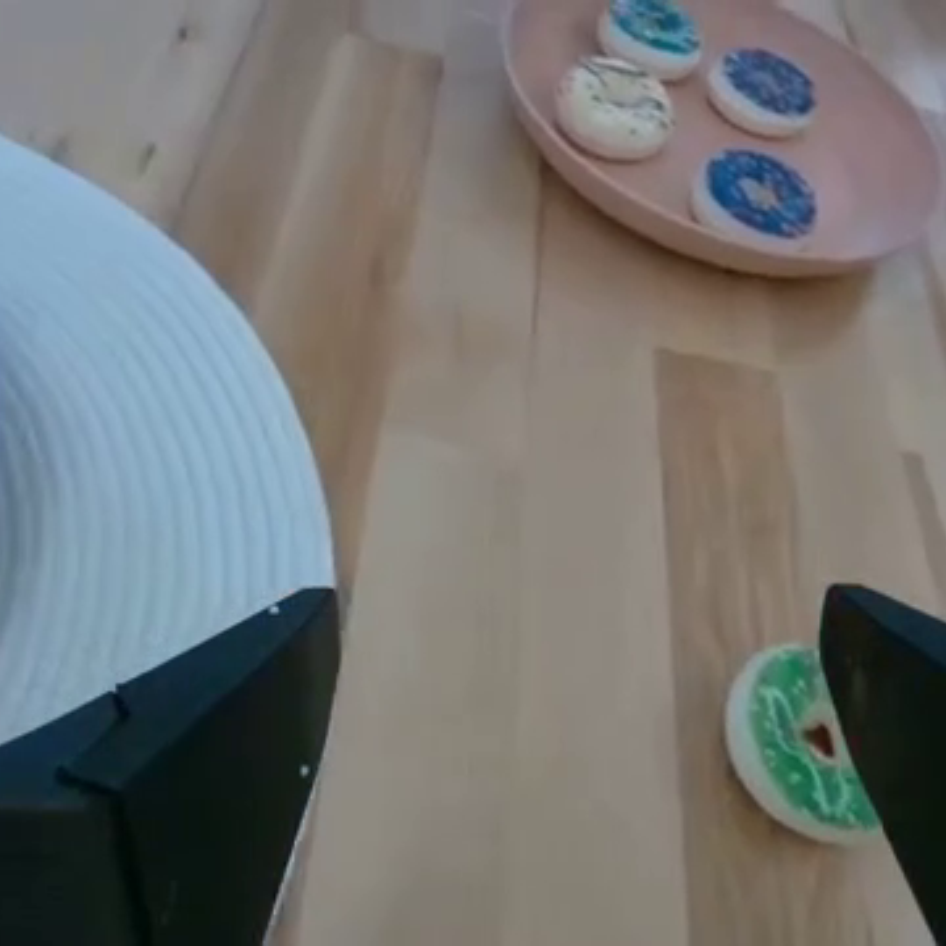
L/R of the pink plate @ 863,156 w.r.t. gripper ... right
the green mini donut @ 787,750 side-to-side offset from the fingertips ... right by 2.2 inches
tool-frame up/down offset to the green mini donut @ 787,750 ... down by 2.9 inches
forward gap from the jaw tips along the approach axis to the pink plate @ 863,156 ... 12.0 inches
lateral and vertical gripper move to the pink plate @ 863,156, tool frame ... right by 5.7 inches; up by 2.5 inches
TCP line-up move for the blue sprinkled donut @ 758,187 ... right by 3.3 inches; up by 2.0 inches
